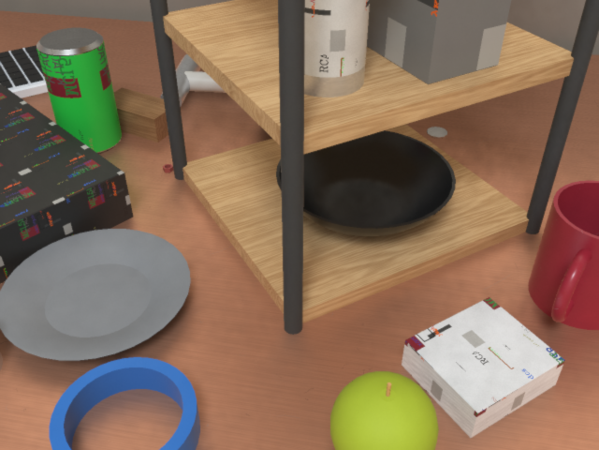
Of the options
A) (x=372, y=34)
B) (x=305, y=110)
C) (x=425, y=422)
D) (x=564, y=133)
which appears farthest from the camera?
(x=564, y=133)

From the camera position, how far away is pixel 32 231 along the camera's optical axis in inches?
21.67

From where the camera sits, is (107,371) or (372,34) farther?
(372,34)

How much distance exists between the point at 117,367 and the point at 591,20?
0.427m

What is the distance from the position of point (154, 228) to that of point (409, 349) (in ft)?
0.903

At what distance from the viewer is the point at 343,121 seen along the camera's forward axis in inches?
16.66

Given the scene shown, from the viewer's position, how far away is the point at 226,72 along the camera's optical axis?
18.91 inches

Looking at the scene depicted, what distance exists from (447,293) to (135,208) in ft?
1.018

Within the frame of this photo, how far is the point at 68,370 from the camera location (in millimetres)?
479

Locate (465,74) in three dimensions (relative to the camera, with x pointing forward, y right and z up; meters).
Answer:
(0.479, 0.123, 0.111)

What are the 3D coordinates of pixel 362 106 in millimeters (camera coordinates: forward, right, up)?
(439, 43, 80)

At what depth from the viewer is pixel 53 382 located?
1.545 ft

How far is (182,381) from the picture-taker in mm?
442

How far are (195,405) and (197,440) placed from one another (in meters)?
0.025

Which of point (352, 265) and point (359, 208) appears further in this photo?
point (359, 208)

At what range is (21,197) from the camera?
561 mm

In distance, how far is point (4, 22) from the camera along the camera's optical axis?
40.25 inches
